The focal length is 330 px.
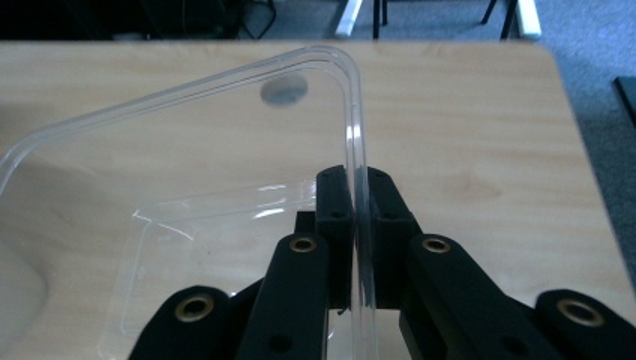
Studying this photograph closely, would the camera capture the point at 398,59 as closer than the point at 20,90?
Yes

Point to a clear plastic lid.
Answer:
(225,150)

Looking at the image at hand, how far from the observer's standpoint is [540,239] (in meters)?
0.204

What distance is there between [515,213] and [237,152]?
21.8 centimetres

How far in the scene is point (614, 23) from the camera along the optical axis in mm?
1283

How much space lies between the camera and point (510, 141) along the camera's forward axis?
0.823 ft

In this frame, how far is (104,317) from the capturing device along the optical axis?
0.214 metres

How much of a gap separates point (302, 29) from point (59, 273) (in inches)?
61.12

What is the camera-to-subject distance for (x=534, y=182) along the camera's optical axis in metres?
0.228

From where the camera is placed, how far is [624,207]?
0.866m

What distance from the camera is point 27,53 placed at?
459 mm

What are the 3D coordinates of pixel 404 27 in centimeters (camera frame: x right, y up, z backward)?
(38.7, 67.9, -144.9)

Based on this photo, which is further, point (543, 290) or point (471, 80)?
point (471, 80)

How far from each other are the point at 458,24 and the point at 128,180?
1.521m

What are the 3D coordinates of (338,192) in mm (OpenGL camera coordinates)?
(6, -4, -93)

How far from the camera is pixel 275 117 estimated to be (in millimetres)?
305

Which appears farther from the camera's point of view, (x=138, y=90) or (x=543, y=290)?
(x=138, y=90)

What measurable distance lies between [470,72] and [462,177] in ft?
0.410
